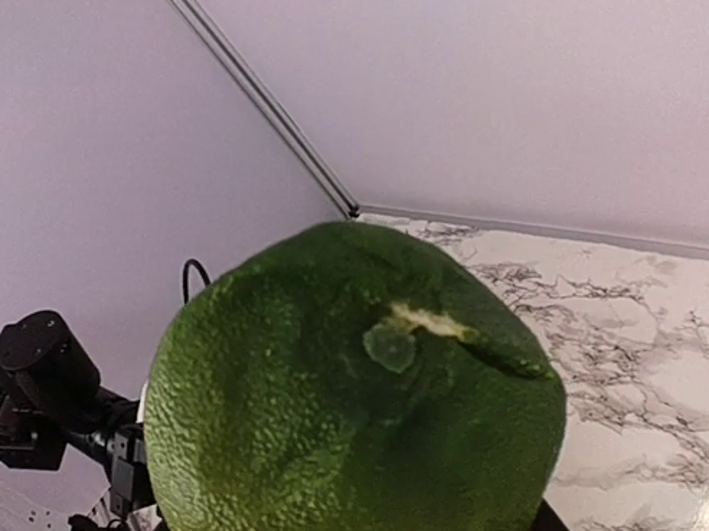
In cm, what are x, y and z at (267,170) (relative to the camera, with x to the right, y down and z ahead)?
(-16.7, -18.2, 93.2)

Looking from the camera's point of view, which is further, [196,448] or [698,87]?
[698,87]

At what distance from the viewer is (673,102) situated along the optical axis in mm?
389

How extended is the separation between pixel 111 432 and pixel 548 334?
45.9cm

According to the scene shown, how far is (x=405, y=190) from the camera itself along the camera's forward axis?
2.813 feet

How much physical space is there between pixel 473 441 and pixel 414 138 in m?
0.695

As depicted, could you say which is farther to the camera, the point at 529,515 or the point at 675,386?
the point at 675,386

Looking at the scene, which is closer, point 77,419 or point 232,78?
point 77,419

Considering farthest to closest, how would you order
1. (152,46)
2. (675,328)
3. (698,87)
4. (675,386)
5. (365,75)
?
(152,46)
(365,75)
(675,328)
(675,386)
(698,87)

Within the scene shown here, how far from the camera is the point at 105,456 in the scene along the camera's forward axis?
307 mm

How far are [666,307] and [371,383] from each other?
0.523 meters

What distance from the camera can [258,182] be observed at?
92.5 cm

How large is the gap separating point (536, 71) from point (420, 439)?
1.664ft

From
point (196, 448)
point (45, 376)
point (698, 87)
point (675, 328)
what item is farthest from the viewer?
point (675, 328)

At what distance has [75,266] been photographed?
73.2 cm

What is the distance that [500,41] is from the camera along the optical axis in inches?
18.74

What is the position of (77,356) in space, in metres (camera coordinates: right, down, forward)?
(-0.190, 0.064, 0.302)

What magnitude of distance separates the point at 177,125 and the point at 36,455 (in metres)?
0.634

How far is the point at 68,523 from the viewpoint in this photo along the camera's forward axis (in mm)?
555

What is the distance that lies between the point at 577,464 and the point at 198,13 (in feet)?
2.882

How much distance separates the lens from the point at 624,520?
357 millimetres

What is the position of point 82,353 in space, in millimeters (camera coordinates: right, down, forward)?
(-191, 64, 312)

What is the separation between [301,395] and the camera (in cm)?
6.6
